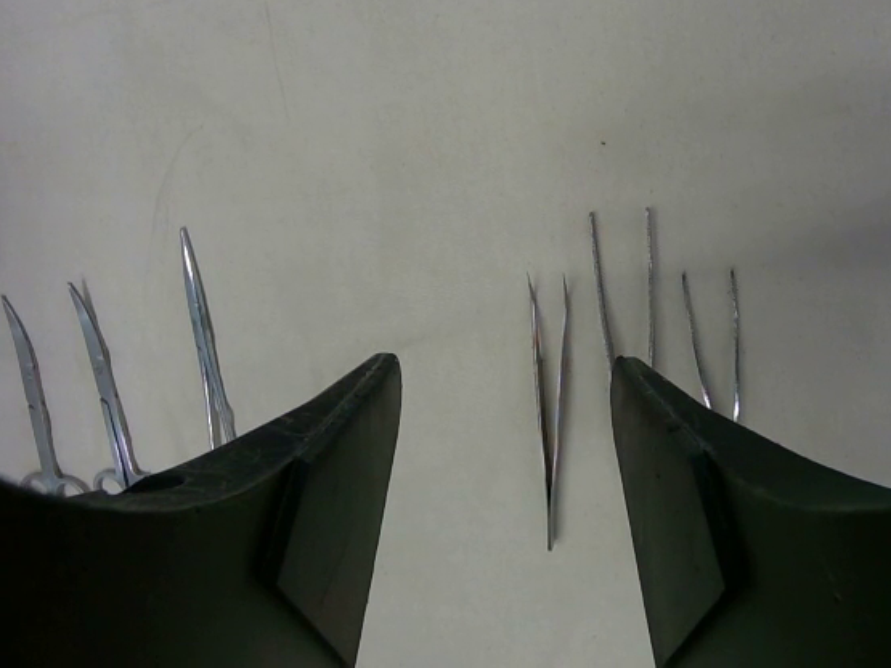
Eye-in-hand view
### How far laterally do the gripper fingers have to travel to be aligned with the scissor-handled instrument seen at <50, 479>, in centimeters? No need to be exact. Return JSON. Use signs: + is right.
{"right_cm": -26}

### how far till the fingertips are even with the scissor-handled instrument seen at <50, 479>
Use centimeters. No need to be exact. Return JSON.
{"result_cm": 6}

